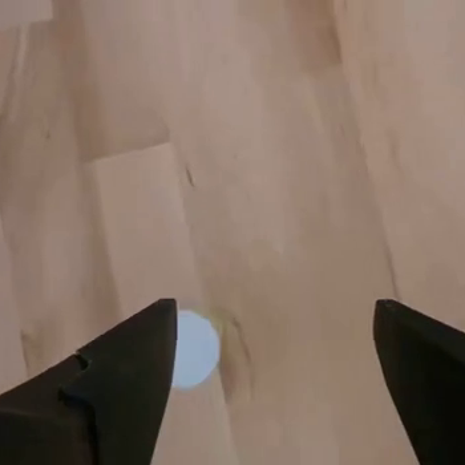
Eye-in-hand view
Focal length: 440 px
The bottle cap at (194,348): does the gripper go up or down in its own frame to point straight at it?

down

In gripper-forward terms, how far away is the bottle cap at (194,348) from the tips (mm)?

33 mm

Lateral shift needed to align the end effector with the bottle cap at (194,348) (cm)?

left 2.6 cm

